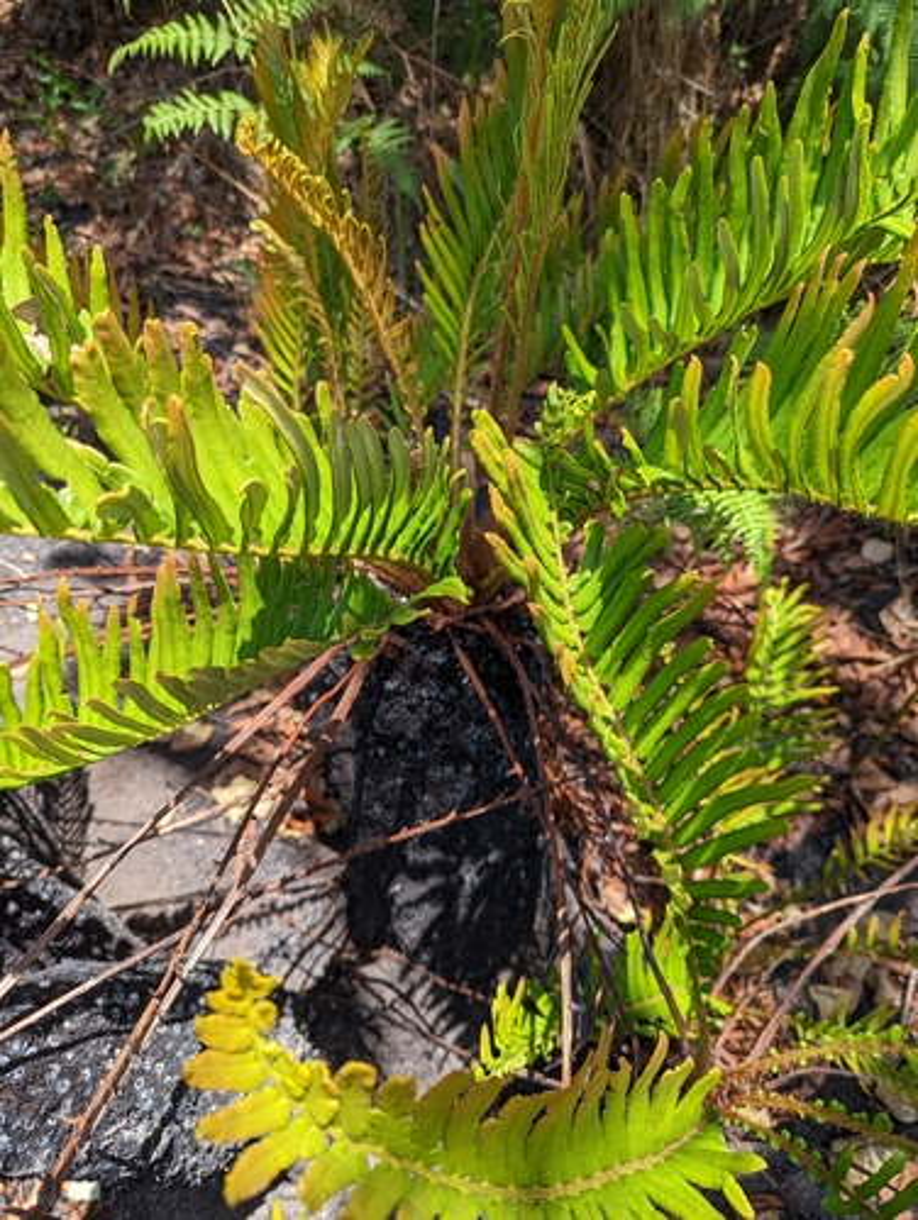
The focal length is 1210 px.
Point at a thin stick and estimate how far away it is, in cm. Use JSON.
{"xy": [208, 935], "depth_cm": 73.1}
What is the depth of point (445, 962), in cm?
91.9
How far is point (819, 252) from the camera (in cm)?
77.4
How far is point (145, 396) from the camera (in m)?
0.557
